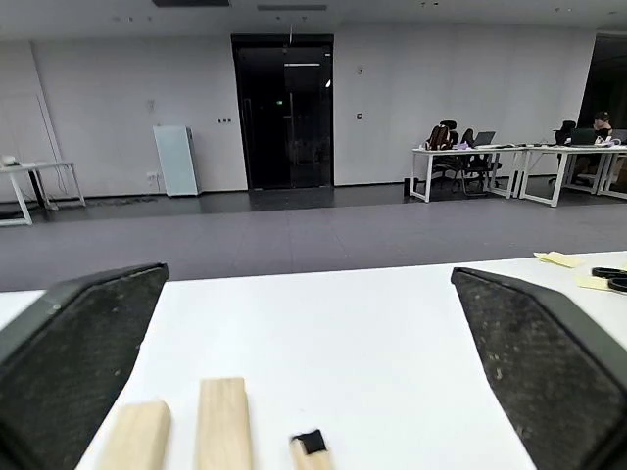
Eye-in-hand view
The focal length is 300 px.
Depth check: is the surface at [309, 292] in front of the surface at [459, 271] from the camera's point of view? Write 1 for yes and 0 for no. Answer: 0
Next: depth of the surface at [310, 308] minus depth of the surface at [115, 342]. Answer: The gap is 12.5 in.
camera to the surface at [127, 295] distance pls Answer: It's roughly 3.1 in from the lens.
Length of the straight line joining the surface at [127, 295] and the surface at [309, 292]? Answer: roughly 14.1 in
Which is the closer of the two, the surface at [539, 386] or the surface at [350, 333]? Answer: The surface at [539, 386] is closest.
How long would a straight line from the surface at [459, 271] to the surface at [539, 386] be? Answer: Looks like 1.5 in.
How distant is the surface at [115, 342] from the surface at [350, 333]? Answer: That's roughly 11.4 in.
